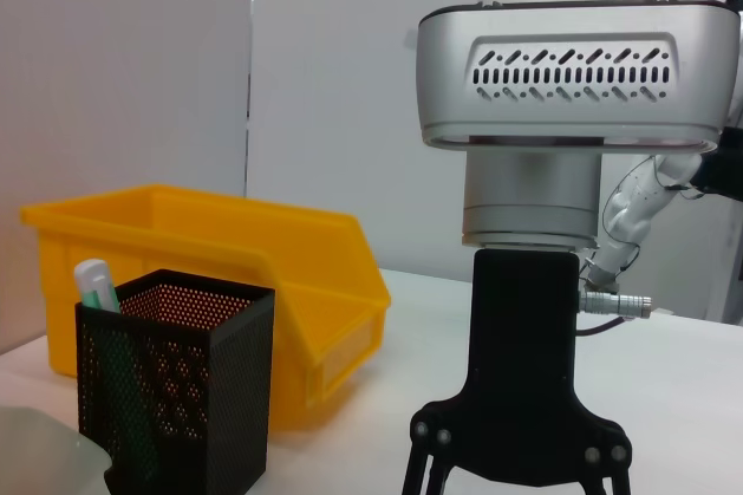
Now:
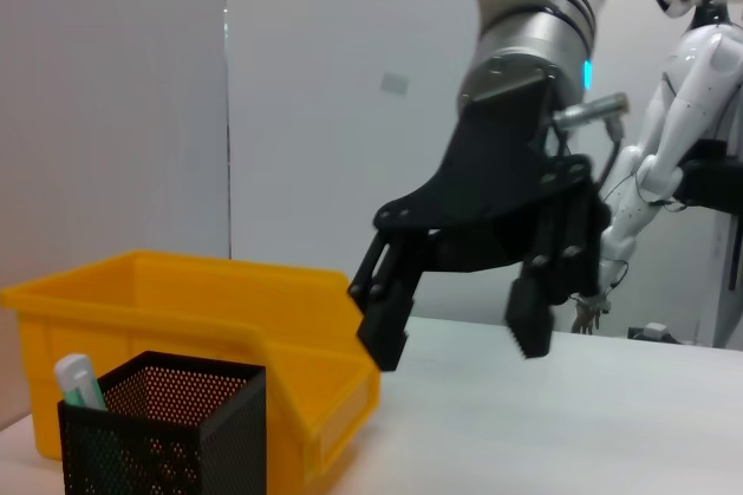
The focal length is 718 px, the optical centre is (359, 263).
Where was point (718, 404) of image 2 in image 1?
[714, 372]
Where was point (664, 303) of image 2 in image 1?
[673, 290]
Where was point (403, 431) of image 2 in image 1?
[403, 375]
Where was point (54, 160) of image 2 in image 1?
[80, 89]
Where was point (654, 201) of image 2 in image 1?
[671, 185]
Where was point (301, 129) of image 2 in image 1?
[322, 82]
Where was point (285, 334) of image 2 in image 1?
[294, 273]
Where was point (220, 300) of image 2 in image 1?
[233, 237]
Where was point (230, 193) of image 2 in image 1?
[248, 142]
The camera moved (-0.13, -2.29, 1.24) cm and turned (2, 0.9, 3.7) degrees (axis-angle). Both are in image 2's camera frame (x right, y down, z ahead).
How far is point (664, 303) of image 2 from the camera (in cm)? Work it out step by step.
Match in image 1: (673, 290)
Lens distortion: small
Without the rotation = (673, 290) rotated by (-2, -0.9, -3.7) degrees = (662, 295)
Shift in y = 295 − 303 = -8 px, too small to triangulate
Estimated depth ≈ 248.7 cm
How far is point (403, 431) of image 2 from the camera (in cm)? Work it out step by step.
Match in image 1: (403, 375)
Lens distortion: small
Without the rotation = (403, 375) rotated by (-2, -0.9, -3.7) degrees = (400, 398)
Shift in y = 398 − 431 = -33 px
Pixels from centre = 398 − 263 = 135 px
Depth = (focal length × move down − pixels from centre × move ahead) ÷ shift = (718 × (-2.29) − 135 × 1.24) ÷ (-33) = (-1644.22 − 167.4) ÷ (-33) = -1811.62 ÷ (-33) = 54.9 cm
